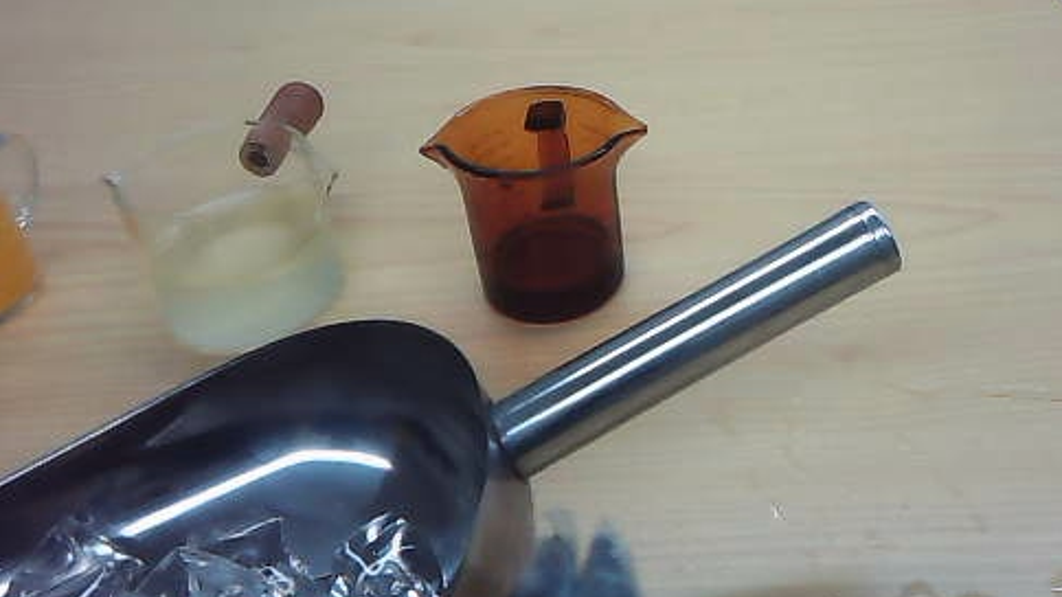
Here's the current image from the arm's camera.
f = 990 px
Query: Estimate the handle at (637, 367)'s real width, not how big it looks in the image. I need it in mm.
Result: I'd put it at 17 millimeters.
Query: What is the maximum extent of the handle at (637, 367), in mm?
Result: It's about 99 millimeters long.
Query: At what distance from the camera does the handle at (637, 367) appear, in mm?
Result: The camera is 226 millimeters from the handle at (637, 367).
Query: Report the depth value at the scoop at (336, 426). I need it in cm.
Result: Approximately 25.4 centimeters.
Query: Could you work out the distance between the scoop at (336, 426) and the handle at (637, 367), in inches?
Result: They're about 3.3 inches apart.
